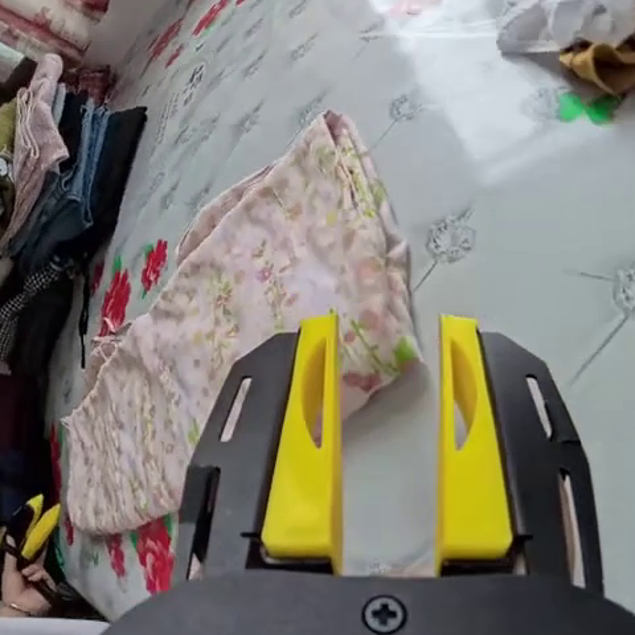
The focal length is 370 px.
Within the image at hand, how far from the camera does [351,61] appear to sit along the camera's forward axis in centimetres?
45.1

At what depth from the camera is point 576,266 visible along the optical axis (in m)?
0.22

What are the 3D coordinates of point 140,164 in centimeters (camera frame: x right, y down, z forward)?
(-51.6, -43.3, 96.8)

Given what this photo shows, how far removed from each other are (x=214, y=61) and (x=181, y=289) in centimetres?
67.3

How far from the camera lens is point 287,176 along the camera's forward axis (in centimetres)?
44.2

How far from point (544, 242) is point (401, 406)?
0.17m

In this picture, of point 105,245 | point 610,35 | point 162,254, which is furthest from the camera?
point 105,245

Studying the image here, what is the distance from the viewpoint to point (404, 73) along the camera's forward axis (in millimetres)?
380

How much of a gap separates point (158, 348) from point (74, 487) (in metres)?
0.56

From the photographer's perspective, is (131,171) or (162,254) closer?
(162,254)

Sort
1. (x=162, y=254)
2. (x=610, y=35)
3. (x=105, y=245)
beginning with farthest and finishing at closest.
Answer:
(x=105, y=245), (x=162, y=254), (x=610, y=35)

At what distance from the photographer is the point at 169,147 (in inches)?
32.69

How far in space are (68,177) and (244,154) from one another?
2.019ft

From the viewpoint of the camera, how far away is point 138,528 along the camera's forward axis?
1.883ft

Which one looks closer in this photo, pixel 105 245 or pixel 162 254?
pixel 162 254

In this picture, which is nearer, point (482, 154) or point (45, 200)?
point (482, 154)

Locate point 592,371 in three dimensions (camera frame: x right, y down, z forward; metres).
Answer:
(0.181, 0.035, 0.201)

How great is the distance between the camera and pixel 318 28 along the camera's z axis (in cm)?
54.0

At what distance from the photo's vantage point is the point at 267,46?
64.2cm

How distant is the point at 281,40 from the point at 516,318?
0.69 m

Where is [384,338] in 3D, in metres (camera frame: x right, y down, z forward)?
(0.048, 0.014, 0.263)

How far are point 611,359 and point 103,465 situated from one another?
857 mm

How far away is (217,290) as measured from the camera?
1.618 feet
